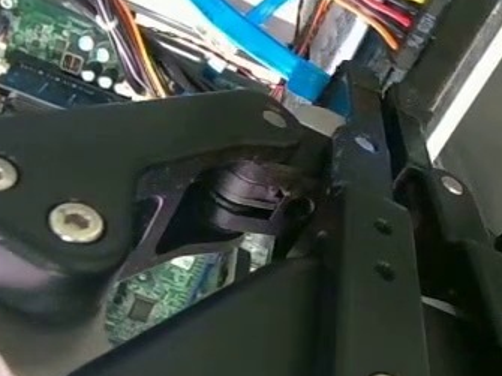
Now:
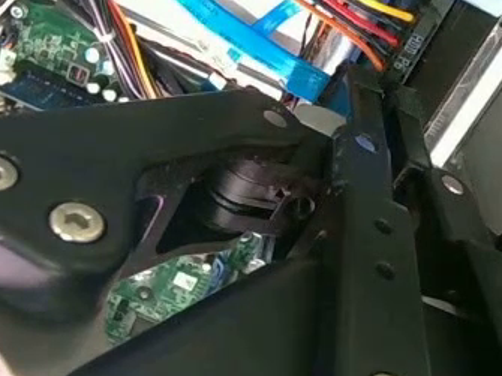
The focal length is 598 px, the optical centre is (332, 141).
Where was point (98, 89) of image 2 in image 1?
[92, 76]
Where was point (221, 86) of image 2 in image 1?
[219, 69]
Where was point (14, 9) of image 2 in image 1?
[3, 0]
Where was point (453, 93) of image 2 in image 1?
[457, 70]
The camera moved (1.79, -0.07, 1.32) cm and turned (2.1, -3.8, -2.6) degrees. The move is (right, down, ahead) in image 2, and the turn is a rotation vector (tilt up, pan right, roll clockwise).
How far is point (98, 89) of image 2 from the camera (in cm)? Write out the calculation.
Same point in image 1: (92, 76)
Lens distortion: small
Without the rotation = (92, 76) rotated by (-2.1, 3.8, 2.6) degrees = (140, 90)
Shift in x = 140 − 98 = 42 px
Pixels from centre = 140 − 332 = -192 px
Depth = (focal length × move right − pixels from centre × move ahead) / shift = (598 × 1.79 − (-192) × 1.32) / 42 = (1070.42 − (-253.44)) / 42 = 1323.86 / 42 = 31.5 cm
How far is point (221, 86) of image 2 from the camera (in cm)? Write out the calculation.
Same point in image 1: (219, 69)
Lens distortion: small
Without the rotation = (219, 69) rotated by (-2.1, 3.8, 2.6) degrees = (263, 88)
Shift in x = 263 − 221 = 42 px
Pixels from centre = 263 − 332 = -69 px
Depth = (focal length × move right − pixels from centre × move ahead) / shift = (598 × 1.79 − (-69) × 1.32) / 42 = (1070.42 − (-91.08)) / 42 = 1161.5 / 42 = 27.7 cm
